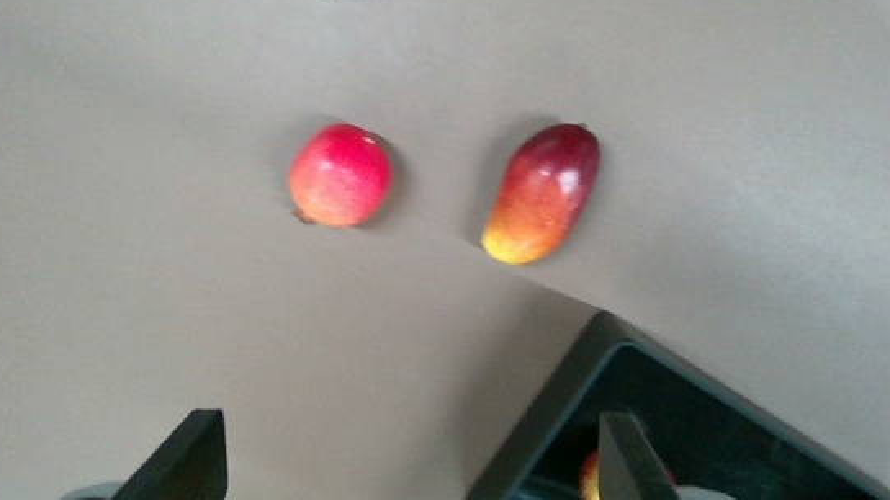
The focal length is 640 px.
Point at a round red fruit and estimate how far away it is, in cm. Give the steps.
Location: (342, 167)
Opposite edges: (318, 222), (364, 130)
Size in the image = √((364 − 318)² + (222 − 130)²) = 103 px
True size ≈ 7.8 cm
Distance from the camera = focal length × true size ÷ size in the image = 640 × 7.8 ÷ 103 = 48.5 cm
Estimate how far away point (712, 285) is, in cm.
52.8
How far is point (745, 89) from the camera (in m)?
0.502
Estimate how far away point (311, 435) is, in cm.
57.4
